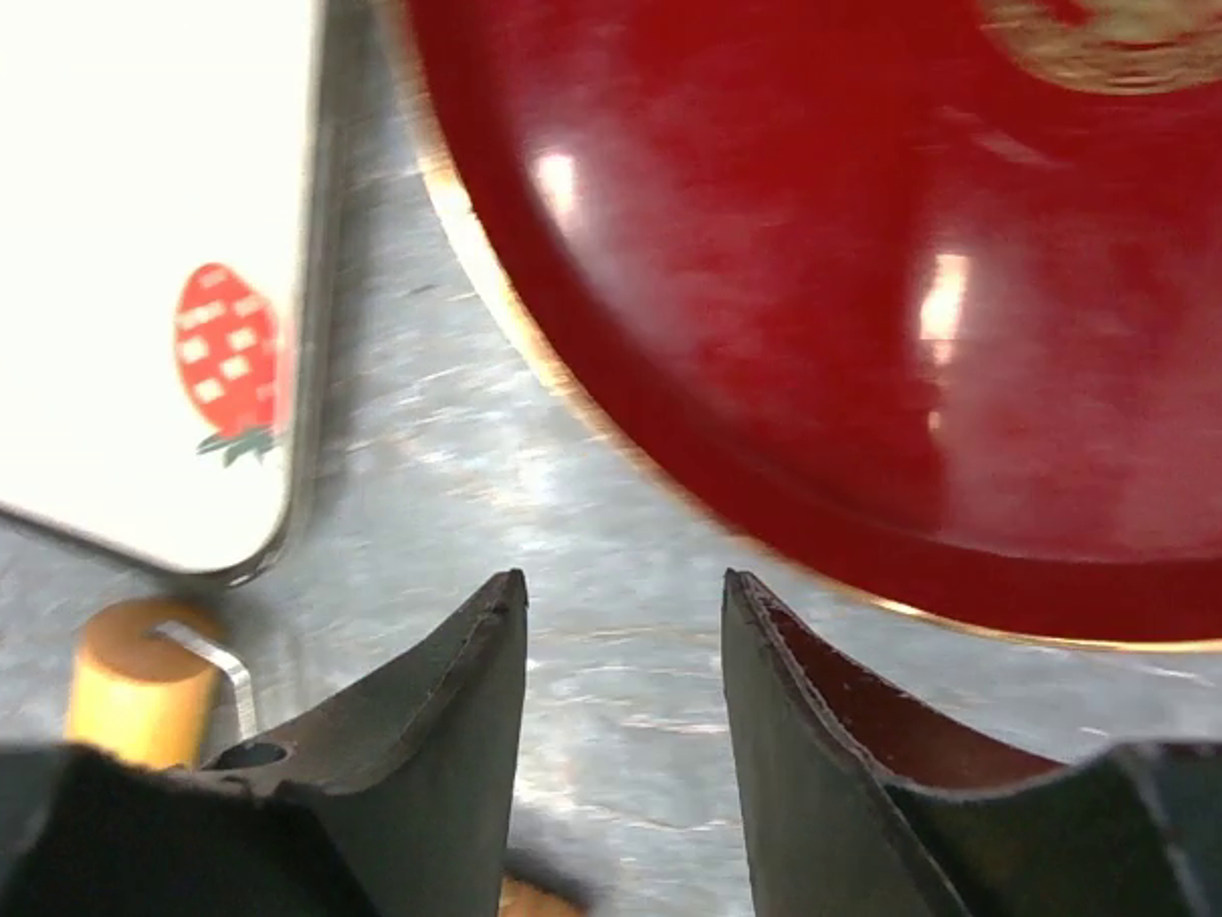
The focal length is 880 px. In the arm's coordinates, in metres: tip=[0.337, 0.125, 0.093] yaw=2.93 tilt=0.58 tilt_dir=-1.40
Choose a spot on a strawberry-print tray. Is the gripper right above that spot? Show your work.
Strawberry-print tray: pixel (49, 334)
Going straight down, the gripper lands at: (696, 459)
Error right in the image ≈ -0.203 m
Error up in the image ≈ 0.021 m
Image right, in the arm's axes = (cos(yaw), sin(yaw)) = (cos(2.93), sin(2.93)) = (-0.978, 0.210)
Image up, in the arm's axes = (-sin(yaw), cos(yaw)) = (-0.210, -0.978)
Move = error right × image right + error up × image up = -0.203 × (-0.978, 0.210) + 0.021 × (-0.210, -0.978) = (0.194, -0.063) m
Goal = tip + move = (0.337, 0.125) + (0.194, -0.063) = (0.531, 0.062) m
Distance to move = √(0.194² + (-0.063)²) = 0.204 m
Lined up (within 0.02 m)? 0.204 ≥ 0.02, so no
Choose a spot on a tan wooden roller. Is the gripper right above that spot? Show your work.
Tan wooden roller: pixel (146, 681)
Going straight down, the gripper lands at: (696, 459)
Error right in the image ≈ -0.163 m
Error up in the image ≈ -0.077 m
Image right, in the arm's axes = (cos(yaw), sin(yaw)) = (cos(2.93), sin(2.93)) = (-0.978, 0.210)
Image up, in the arm's axes = (-sin(yaw), cos(yaw)) = (-0.210, -0.978)
Move = error right × image right + error up × image up = -0.163 × (-0.978, 0.210) + (-0.077) × (-0.210, -0.978) = (0.176, 0.041) m
Goal = tip + move = (0.337, 0.125) + (0.176, 0.041) = (0.513, 0.166) m
Distance to move = √(0.176² + 0.041²) = 0.181 m
Lined up (within 0.02 m)? 0.181 ≥ 0.02, so no
